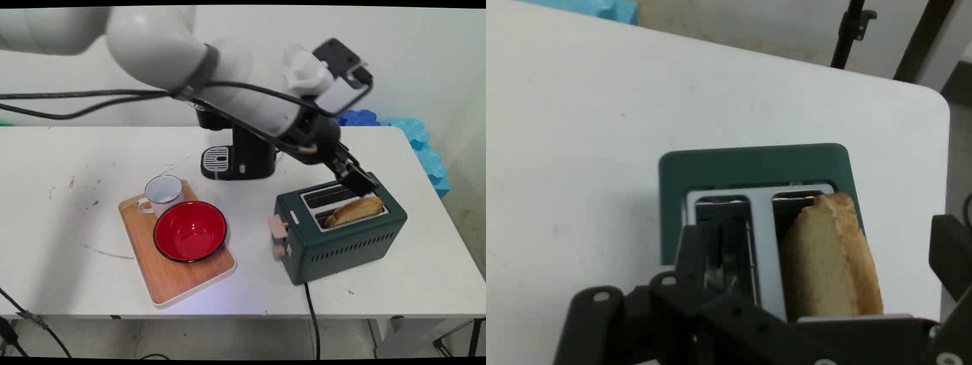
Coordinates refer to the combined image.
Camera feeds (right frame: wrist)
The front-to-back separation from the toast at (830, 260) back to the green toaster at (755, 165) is 57 mm.
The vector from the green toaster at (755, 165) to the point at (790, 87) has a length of 265 mm.
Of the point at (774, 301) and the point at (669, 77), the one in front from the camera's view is the point at (774, 301).
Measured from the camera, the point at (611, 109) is 548 mm away.
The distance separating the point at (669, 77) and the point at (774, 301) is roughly 346 mm.
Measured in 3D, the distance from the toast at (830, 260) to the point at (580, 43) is 437 mm.
